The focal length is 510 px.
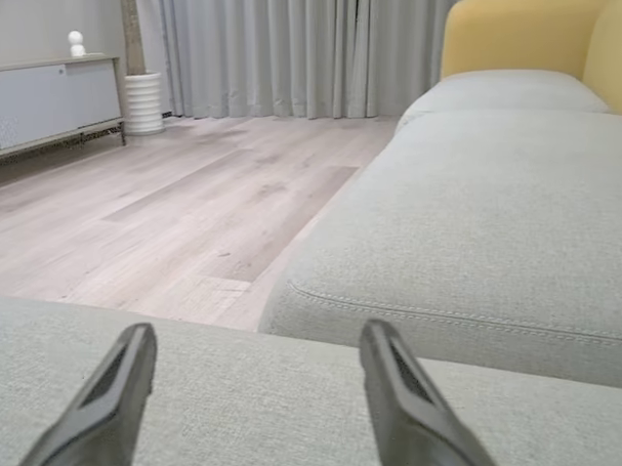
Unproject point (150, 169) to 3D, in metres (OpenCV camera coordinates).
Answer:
(-0.776, -0.306, 2.410)

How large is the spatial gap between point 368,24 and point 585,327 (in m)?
3.285

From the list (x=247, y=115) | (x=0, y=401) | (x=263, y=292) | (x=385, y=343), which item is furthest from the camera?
(x=247, y=115)

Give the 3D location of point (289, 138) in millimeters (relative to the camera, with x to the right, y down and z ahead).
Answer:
(-132, -532, 2982)

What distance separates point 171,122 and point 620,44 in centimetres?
282.9

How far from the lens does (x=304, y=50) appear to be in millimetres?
3571

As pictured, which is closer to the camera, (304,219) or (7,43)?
(304,219)

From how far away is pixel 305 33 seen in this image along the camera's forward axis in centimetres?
352.8

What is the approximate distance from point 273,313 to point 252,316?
58.4 cm

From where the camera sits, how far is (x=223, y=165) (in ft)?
7.898

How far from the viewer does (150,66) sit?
11.927ft

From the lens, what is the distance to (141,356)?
9.3cm

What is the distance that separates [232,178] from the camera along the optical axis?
2.185 meters

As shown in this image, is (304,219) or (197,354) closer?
(197,354)

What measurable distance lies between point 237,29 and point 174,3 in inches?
19.81

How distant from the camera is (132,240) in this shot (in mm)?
1543

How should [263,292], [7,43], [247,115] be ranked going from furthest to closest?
[247,115] > [7,43] > [263,292]

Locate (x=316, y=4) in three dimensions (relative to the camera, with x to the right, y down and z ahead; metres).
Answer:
(0.018, -1.454, 3.456)

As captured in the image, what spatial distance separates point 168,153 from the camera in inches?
106.98

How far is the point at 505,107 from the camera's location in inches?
56.04

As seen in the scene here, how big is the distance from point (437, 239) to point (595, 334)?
0.558ft

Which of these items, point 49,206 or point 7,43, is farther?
point 7,43

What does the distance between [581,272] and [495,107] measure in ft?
3.338
